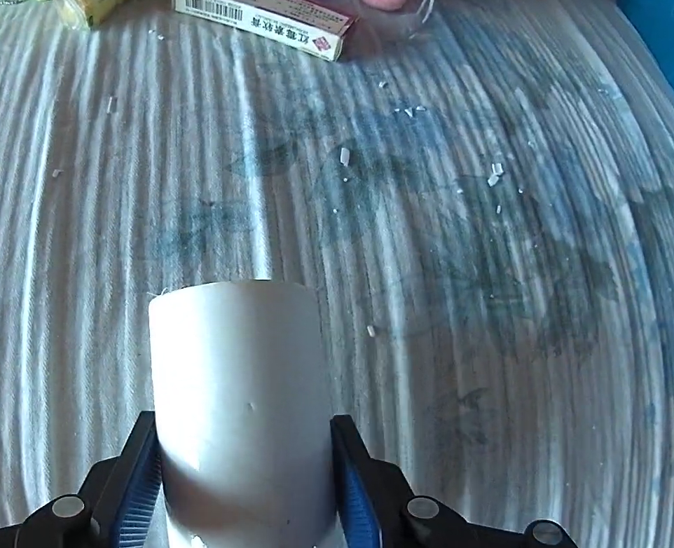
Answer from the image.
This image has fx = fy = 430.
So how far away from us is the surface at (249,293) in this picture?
9.5 cm
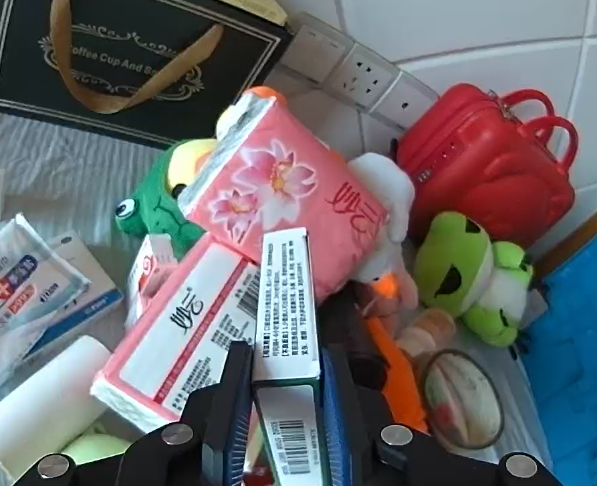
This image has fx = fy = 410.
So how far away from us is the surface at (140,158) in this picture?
40.7 cm
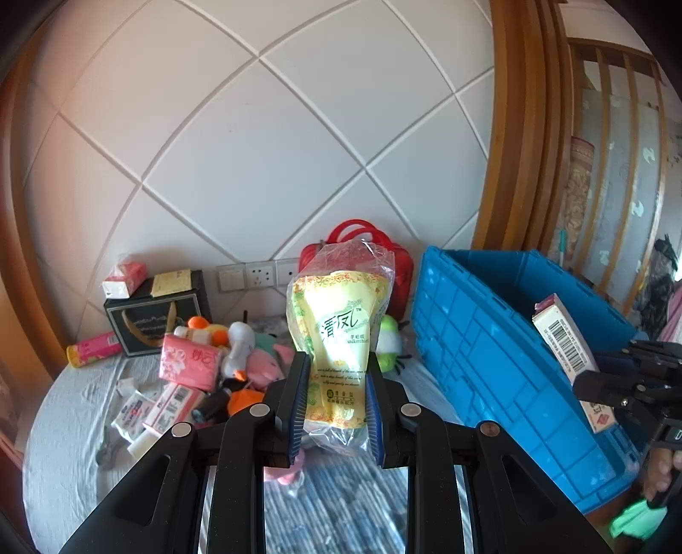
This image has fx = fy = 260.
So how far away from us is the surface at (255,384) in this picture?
48.5 cm
